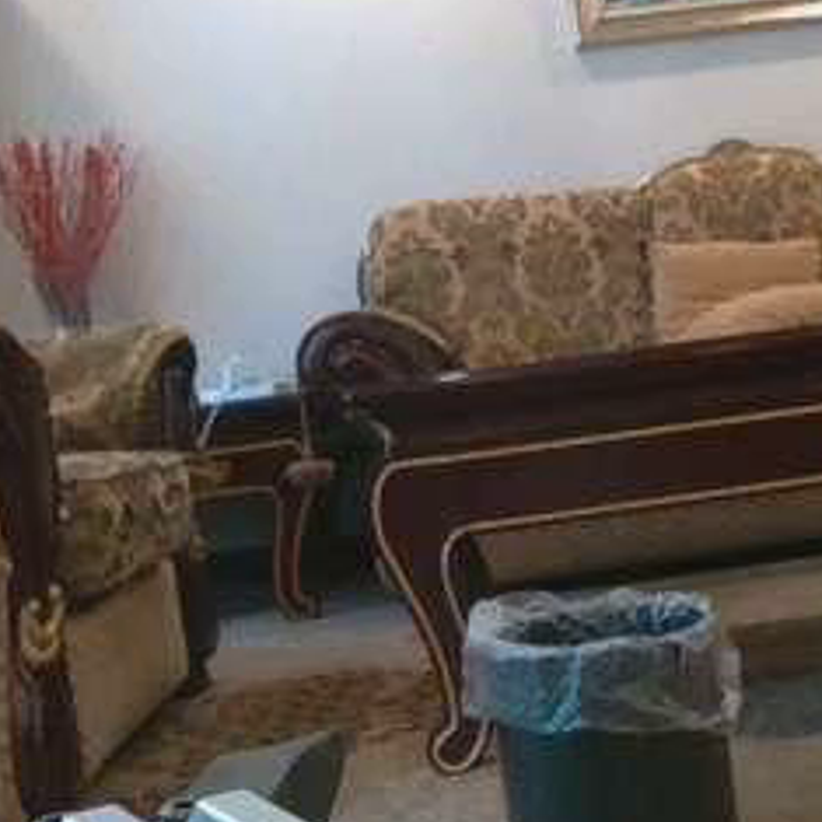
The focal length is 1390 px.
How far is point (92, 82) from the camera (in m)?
3.822
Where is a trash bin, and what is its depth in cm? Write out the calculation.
Location: (606, 694)
Edges: (498, 734), (733, 729)
Span in the image = sqrt((733 - 498)**2 + (734 - 729)**2) = 235 px
True span ~ 21.4 cm
Depth = focal length * true span / span in the image = 1390 * 21.4 / 235 = 126.6 cm
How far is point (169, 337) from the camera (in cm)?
241.1
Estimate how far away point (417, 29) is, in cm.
387.2
